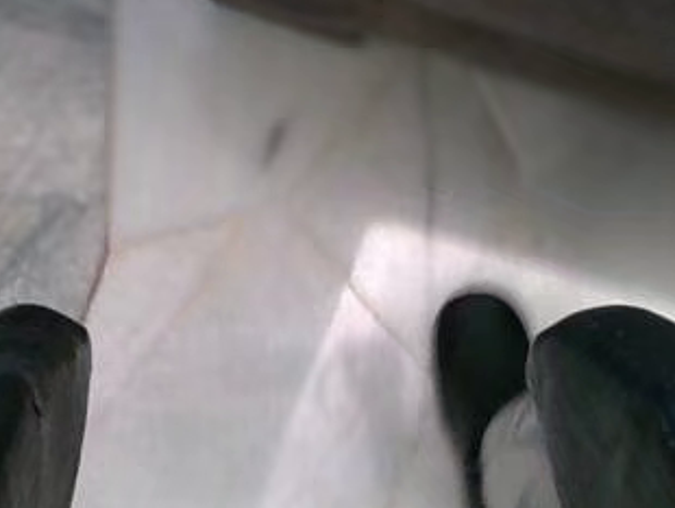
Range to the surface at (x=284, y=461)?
About 25.2 inches.
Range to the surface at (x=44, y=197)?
About 26.3 inches.
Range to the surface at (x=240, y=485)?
About 25.2 inches.
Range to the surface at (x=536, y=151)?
About 25.7 inches.
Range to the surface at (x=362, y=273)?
About 25.6 inches.
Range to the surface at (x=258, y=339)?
About 25.6 inches.
